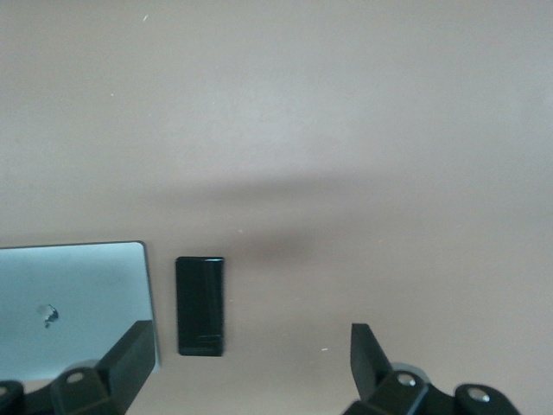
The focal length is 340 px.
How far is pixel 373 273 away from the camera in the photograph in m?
0.51

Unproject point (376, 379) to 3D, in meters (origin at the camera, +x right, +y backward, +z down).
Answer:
(0.033, -0.114, 0.059)

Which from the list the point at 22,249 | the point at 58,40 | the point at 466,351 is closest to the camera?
the point at 58,40

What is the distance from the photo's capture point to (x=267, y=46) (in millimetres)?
450

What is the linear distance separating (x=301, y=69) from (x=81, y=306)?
0.47m

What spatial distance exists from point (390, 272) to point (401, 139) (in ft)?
0.66

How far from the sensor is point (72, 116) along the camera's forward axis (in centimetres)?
45.9

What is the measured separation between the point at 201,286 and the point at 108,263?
0.459ft

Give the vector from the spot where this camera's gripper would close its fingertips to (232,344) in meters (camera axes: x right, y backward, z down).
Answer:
(-0.063, -0.361, 0.154)

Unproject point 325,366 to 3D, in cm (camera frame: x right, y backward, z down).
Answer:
(7.5, -53.5, 25.3)

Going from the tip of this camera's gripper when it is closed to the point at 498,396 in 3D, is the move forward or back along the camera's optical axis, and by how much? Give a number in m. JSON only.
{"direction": "back", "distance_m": 0.069}

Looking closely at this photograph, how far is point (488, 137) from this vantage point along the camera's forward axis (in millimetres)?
479

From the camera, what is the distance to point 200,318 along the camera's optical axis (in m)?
0.51

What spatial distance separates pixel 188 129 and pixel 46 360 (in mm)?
419

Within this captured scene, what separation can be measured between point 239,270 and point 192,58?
307 millimetres

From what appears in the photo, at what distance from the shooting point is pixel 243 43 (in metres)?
0.45

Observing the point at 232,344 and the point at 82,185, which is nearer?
the point at 82,185

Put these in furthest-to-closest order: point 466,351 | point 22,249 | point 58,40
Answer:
point 466,351 → point 22,249 → point 58,40

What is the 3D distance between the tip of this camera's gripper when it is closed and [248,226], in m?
0.33

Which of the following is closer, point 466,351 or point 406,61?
point 406,61

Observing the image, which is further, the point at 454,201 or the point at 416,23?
the point at 454,201

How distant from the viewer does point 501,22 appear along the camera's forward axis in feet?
1.49

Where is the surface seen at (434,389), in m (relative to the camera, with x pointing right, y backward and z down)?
(0.050, -0.107, 0.058)

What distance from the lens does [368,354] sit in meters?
0.12

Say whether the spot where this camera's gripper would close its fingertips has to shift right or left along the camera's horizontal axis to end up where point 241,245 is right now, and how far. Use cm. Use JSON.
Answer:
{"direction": "left", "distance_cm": 4.4}

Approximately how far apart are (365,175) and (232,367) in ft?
1.20

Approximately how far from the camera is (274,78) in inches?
18.02
